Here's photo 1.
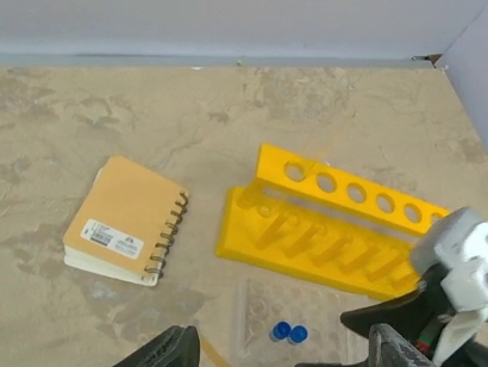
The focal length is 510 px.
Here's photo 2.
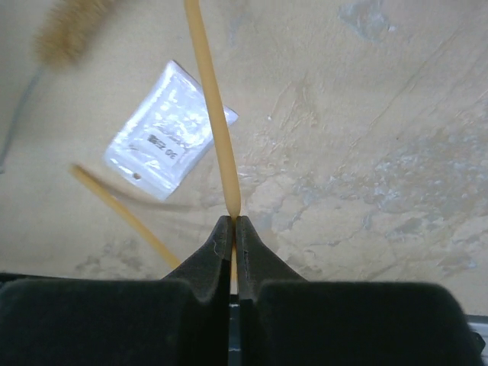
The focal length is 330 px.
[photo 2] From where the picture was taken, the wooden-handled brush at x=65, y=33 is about 211 millimeters away.
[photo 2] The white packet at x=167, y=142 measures 58 millimeters across.
